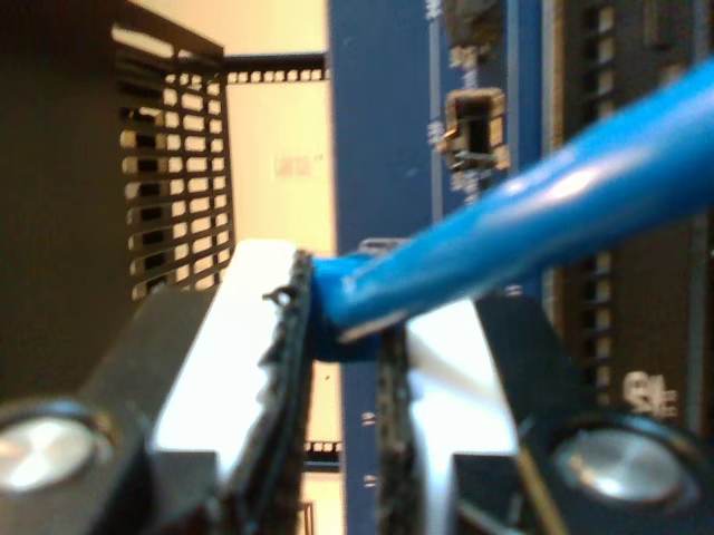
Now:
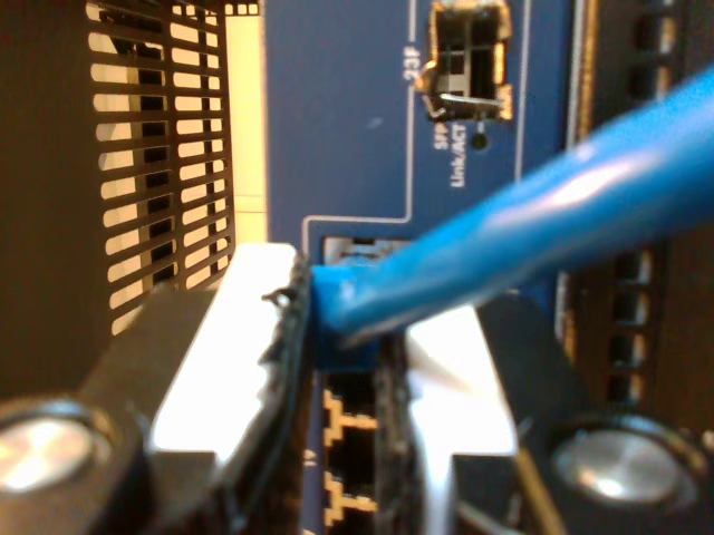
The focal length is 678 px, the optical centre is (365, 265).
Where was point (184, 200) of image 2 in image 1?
[194, 250]
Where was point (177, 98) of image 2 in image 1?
[188, 159]
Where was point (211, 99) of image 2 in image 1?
[214, 160]
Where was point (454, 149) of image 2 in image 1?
[467, 190]
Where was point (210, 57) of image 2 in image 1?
[213, 122]
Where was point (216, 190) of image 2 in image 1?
[220, 241]
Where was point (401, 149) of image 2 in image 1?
[429, 191]
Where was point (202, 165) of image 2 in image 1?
[208, 219]
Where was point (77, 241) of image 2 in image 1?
[109, 287]
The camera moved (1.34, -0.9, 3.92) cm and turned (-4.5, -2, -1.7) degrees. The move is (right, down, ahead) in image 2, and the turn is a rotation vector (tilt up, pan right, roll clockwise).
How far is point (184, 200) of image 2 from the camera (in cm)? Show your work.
Same point in image 1: (194, 250)
Lens distortion: small
Corrected for the turn = (194, 250) rotated by (4.5, 2, 1.7) degrees = (219, 192)
Parallax in x = 219 − 184 = 35 px
Pixels from centre = 219 − 365 = -146 px
Depth = (focal length × move right − pixels from centre × move ahead) / parallax = (678 × 1.34 − (-146) × 3.92) / 35 = (908.52 − (-572.32)) / 35 = 1480.84 / 35 = 42.3 cm
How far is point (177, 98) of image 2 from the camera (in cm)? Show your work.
Same point in image 1: (188, 159)
Lens distortion: small
Corrected for the turn = (188, 159) rotated by (4.5, 2, 1.7) degrees = (215, 100)
Parallax in x = 215 − 177 = 38 px
Pixels from centre = 215 − 365 = -150 px
Depth = (focal length × move right − pixels from centre × move ahead) / parallax = (678 × 1.34 − (-150) × 3.92) / 38 = (908.52 − (-588)) / 38 = 1496.52 / 38 = 39.4 cm
